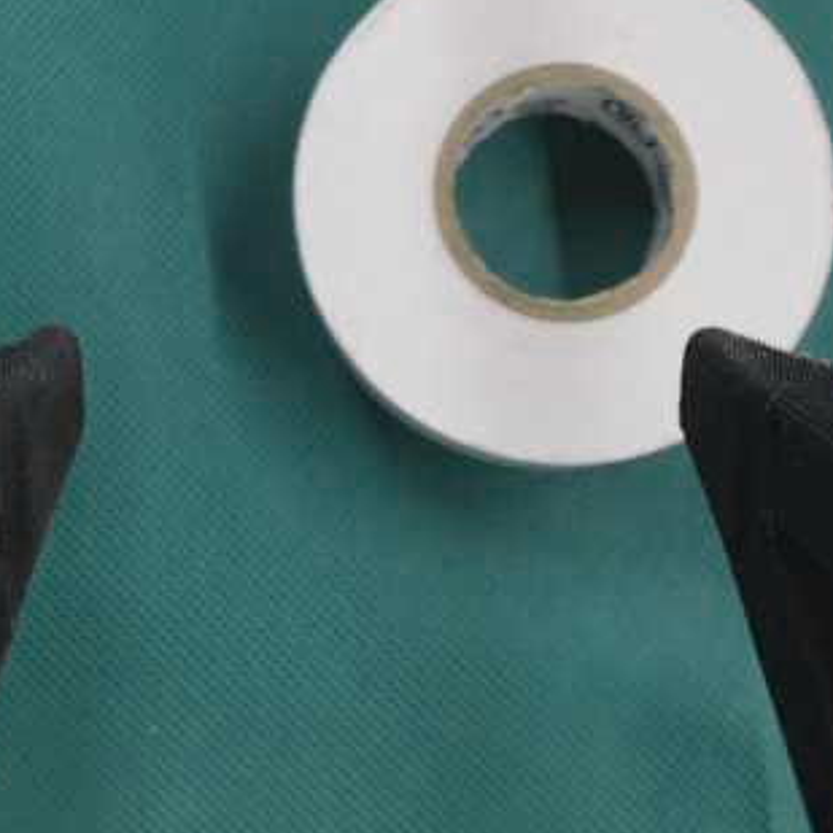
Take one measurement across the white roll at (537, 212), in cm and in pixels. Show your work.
Real size ~ 7.6 cm
Endpoints: (351, 366), (767, 23)
Size in the image = sqrt((767 - 351)**2 + (366 - 23)**2) = 539 px
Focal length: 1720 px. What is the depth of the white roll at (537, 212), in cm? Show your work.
Depth = focal length * real size / size in the image = 1720 * 7.6 / 539 = 24.3 cm
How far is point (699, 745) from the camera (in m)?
0.244
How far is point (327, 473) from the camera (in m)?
0.249
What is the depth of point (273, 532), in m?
0.247
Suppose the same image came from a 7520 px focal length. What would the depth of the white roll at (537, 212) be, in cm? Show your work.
Depth = focal length * real size / size in the image = 7520 * 7.6 / 539 = 106.0 cm
